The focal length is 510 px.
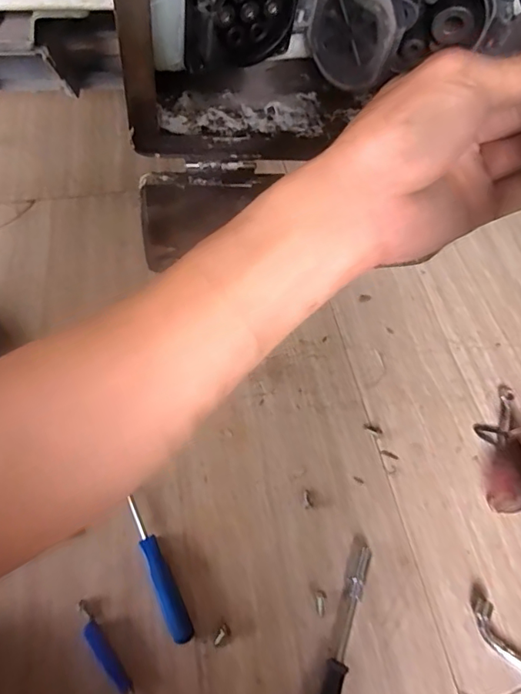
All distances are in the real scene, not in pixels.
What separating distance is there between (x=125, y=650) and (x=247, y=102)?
0.520m

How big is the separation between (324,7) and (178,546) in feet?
1.749

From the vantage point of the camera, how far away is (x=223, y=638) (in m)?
0.551

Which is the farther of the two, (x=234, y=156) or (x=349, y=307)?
(x=349, y=307)

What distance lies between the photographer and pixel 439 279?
2.584 ft

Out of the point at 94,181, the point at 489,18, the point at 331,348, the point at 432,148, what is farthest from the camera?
the point at 94,181

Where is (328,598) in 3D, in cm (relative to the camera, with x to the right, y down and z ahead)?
(6.4, 24.9, 57.6)

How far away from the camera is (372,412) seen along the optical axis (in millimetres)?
683

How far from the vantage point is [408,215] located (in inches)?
8.67

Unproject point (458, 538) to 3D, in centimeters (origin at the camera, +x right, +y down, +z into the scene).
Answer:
(20.7, 19.7, 61.9)

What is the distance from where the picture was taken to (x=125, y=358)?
211 millimetres

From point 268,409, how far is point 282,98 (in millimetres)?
419

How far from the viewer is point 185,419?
224 mm

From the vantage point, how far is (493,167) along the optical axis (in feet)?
0.834

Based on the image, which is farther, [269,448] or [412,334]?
[412,334]

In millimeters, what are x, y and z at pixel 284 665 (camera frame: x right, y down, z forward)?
(17, 299, 547)

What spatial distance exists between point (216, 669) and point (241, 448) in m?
0.218

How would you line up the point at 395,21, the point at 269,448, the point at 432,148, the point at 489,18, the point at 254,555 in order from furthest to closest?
the point at 269,448 → the point at 254,555 → the point at 489,18 → the point at 395,21 → the point at 432,148

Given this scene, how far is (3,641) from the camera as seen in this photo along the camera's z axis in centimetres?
51.2

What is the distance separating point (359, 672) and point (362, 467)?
0.649 ft

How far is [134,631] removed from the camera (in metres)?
0.541

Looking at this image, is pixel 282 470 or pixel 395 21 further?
pixel 282 470

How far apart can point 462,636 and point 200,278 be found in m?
0.520
